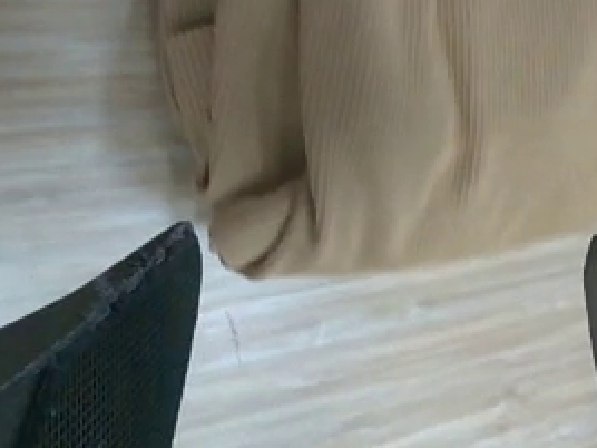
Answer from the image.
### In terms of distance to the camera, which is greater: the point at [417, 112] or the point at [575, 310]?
the point at [575, 310]

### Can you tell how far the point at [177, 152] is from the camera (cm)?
20.2 cm

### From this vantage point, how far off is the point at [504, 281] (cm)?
26.5 cm

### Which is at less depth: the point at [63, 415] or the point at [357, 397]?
the point at [63, 415]

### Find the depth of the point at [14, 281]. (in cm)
19.6 cm

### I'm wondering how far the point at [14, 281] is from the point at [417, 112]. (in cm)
9.3 cm

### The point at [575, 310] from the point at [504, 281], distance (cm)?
3.7 cm

